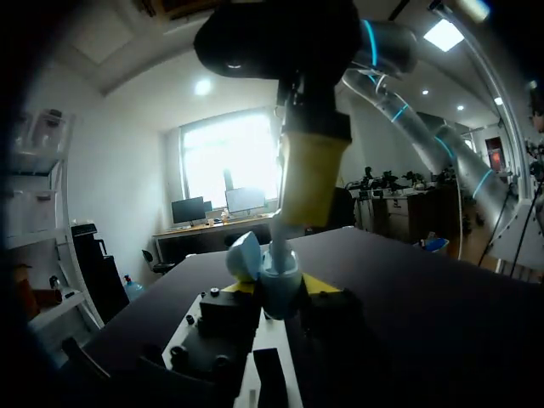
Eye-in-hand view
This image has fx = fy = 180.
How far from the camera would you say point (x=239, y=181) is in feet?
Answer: The camera is 8.8 feet from point (x=239, y=181).
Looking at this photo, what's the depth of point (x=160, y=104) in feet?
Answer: Around 5.6 feet.
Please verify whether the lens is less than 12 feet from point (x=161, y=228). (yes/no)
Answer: yes
